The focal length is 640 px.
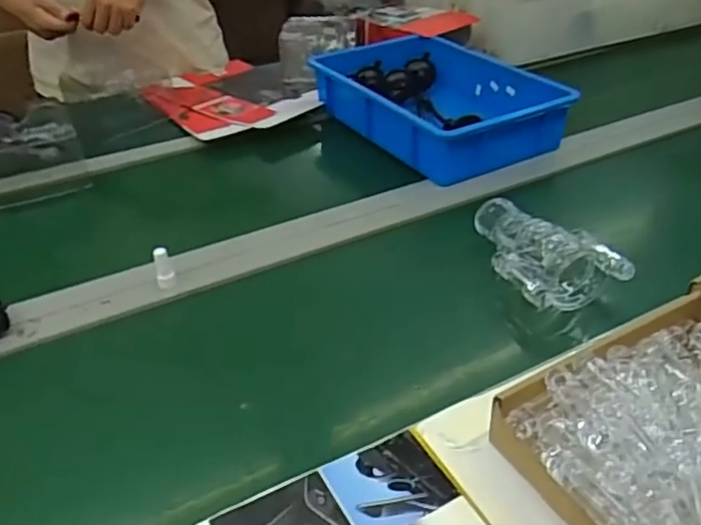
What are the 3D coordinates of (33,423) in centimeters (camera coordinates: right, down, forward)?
(-40.8, 20.7, 83.9)

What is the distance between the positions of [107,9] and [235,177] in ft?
1.14

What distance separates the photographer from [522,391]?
53.7cm

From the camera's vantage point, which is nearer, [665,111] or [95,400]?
[95,400]

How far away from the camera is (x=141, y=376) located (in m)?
0.90

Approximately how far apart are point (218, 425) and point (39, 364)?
25.2cm

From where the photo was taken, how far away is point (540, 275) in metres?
0.70

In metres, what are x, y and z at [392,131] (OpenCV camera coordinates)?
(0.065, -0.201, 0.985)

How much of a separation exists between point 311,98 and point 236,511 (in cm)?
86.5

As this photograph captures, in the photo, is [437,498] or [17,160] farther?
[17,160]

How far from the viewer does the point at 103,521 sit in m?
0.87

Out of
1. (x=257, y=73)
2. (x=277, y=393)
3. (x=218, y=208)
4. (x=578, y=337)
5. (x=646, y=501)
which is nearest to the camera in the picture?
(x=646, y=501)

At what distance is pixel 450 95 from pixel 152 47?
580 millimetres

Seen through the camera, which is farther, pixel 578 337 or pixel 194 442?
pixel 194 442

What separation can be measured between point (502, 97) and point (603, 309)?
553 mm

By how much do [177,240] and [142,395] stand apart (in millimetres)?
277

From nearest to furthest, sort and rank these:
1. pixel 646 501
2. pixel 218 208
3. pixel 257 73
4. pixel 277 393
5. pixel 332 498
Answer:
1. pixel 646 501
2. pixel 332 498
3. pixel 277 393
4. pixel 218 208
5. pixel 257 73

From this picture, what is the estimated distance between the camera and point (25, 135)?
0.96 meters

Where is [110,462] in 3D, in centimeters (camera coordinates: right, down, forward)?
(-32.6, 27.2, 88.4)

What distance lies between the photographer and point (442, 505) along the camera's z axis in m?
0.51

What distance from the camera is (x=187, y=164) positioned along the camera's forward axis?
3.496 feet

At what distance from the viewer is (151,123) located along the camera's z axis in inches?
46.70

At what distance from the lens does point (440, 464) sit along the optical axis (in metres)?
0.54
